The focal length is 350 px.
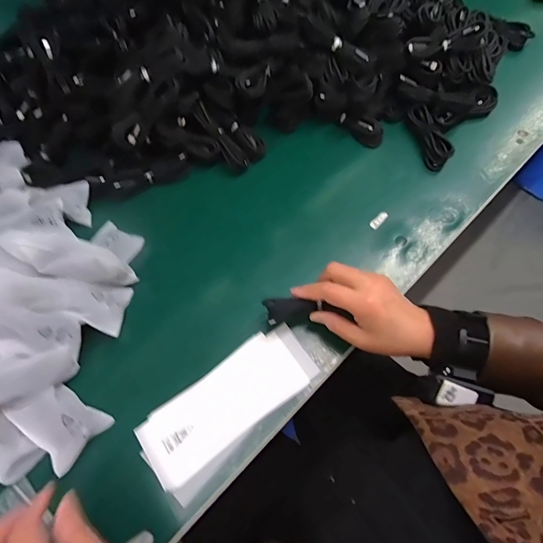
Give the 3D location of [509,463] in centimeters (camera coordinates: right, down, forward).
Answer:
(14.6, 11.8, 21.4)

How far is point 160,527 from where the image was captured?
0.383 meters

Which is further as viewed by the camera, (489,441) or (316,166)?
(316,166)

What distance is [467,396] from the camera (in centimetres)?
34.9

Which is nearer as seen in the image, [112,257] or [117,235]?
[112,257]

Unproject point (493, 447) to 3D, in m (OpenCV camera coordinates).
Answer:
(0.143, 0.114, 0.225)

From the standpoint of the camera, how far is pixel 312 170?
19.65 inches

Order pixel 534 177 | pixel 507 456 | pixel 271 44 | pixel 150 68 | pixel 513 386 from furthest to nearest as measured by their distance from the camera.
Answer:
pixel 534 177 > pixel 271 44 > pixel 150 68 > pixel 513 386 > pixel 507 456

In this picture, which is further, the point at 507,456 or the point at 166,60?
the point at 166,60

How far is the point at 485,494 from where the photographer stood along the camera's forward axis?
0.204 meters

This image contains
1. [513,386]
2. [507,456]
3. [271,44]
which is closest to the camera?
[507,456]

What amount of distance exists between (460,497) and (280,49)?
53.0cm

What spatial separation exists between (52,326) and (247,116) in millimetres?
369

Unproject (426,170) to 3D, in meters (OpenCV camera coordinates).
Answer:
(0.222, -0.144, 0.498)

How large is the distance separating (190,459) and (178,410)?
1.96 inches

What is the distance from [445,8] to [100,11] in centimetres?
50.1

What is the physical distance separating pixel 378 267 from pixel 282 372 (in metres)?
0.182

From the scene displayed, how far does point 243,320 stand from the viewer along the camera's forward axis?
1.760 feet

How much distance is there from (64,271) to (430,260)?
44.6cm

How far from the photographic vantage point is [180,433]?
1.214 ft

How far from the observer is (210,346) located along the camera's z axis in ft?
1.694

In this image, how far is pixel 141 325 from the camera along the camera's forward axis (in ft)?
1.585

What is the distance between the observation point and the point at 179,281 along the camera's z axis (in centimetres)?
52.2
